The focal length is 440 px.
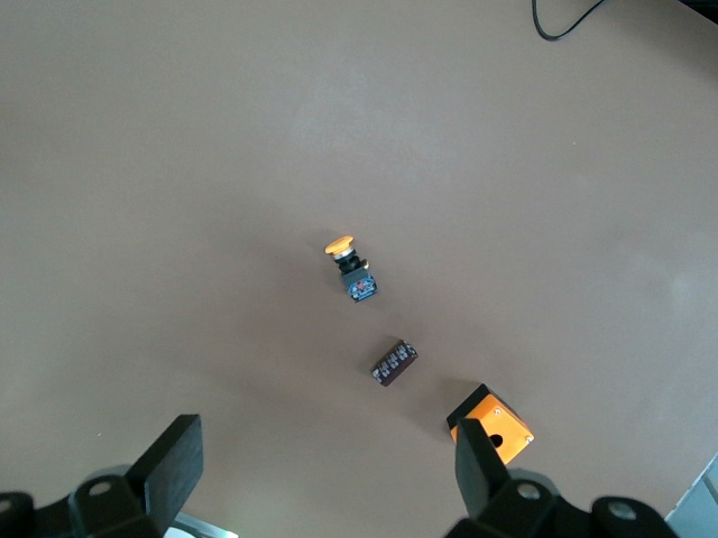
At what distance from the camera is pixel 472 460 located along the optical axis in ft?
0.410

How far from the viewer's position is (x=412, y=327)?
0.591 meters

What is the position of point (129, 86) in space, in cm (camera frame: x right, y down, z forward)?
(-28.3, -22.4, 52.3)

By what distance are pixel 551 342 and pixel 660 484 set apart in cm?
29.4

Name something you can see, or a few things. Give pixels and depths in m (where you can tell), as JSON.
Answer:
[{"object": "orange box", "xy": [490, 424]}, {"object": "dark block", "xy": [394, 362], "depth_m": 0.576}, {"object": "orange-capped button", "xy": [350, 267], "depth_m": 0.547}]

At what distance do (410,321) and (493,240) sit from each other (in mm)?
153

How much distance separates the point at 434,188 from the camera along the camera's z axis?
0.553 m

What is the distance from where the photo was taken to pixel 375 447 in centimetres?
62.8

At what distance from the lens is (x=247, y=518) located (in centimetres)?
64.8

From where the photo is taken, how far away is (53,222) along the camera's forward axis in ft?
1.822

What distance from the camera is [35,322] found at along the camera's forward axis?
1.909 ft

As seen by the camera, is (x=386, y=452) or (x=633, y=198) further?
(x=386, y=452)

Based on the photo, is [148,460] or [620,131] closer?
[148,460]

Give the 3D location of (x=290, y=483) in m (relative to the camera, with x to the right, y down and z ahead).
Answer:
(-0.106, 0.315, 0.637)

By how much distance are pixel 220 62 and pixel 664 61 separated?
0.540 m

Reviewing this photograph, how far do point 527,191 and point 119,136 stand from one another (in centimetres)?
51.8

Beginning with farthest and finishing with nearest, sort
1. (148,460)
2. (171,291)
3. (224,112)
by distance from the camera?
(171,291) > (224,112) > (148,460)

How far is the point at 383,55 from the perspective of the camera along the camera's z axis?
52.0 centimetres
